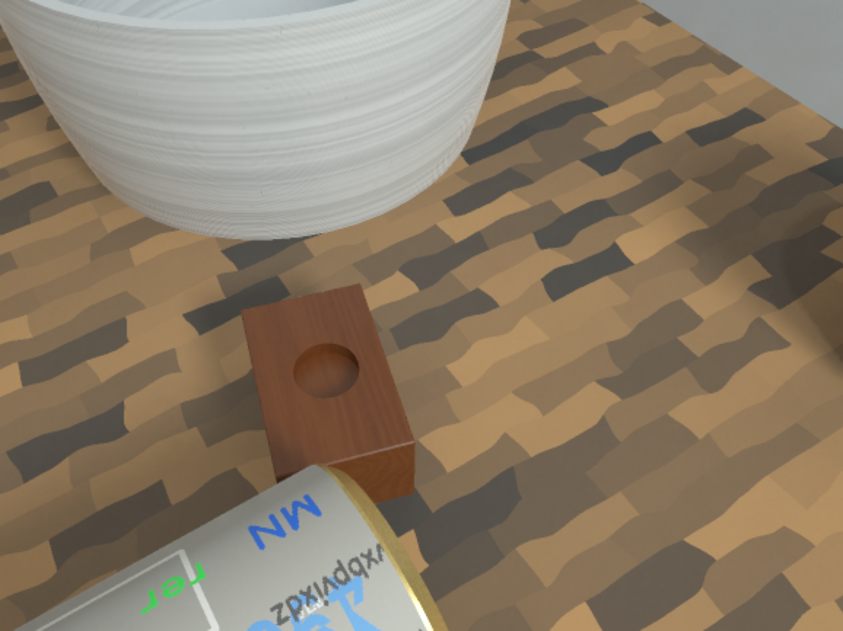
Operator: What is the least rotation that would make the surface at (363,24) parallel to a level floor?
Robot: 89 deg
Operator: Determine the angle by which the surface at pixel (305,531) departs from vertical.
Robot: 73 deg
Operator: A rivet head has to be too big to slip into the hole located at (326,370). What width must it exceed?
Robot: 2.1 cm
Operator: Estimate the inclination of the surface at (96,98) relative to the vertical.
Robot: 4 deg
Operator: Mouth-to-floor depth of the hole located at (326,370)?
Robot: 0.6 cm
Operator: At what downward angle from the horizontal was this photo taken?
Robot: 52 deg
